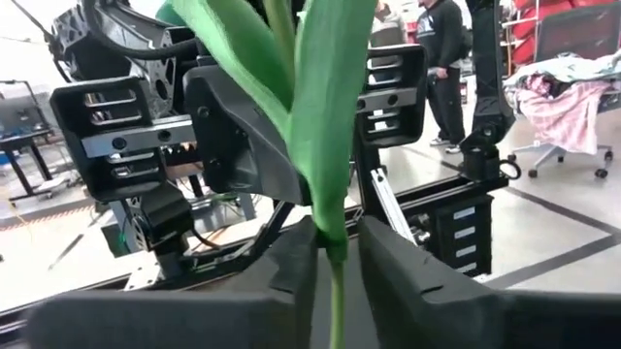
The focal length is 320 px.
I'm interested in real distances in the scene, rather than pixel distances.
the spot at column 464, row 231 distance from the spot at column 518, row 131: 3.7 m
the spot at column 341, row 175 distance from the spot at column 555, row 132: 3.3 m
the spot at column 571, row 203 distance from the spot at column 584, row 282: 0.9 m
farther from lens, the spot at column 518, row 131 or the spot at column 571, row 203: The spot at column 518, row 131
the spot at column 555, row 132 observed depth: 2.6 m
